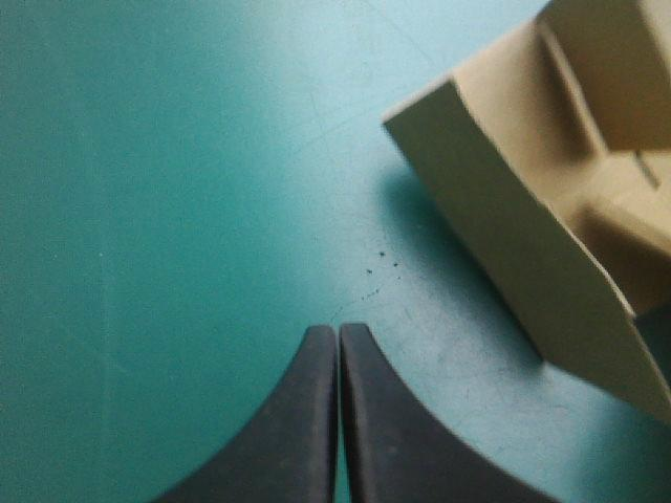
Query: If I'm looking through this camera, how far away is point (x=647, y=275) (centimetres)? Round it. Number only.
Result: 30
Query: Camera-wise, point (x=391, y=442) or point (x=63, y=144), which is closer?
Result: point (x=391, y=442)
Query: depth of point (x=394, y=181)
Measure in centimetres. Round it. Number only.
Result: 33
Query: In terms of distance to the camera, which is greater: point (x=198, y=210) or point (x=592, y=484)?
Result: point (x=198, y=210)
